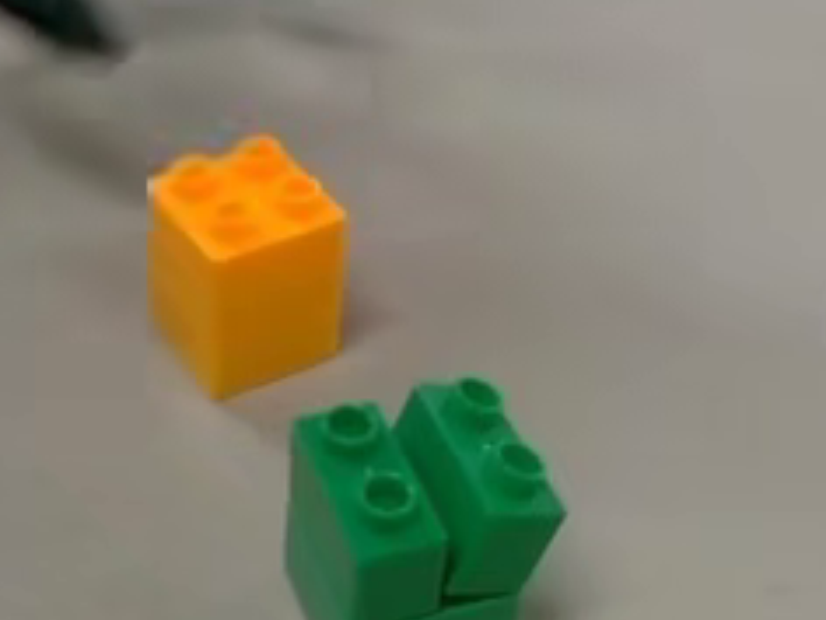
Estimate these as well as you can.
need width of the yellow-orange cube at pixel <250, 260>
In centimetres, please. Roughly 4.1 cm.
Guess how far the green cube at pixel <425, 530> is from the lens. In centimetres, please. Roughly 20.6 cm.
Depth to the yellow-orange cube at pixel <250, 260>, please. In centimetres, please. Roughly 26.6 cm.
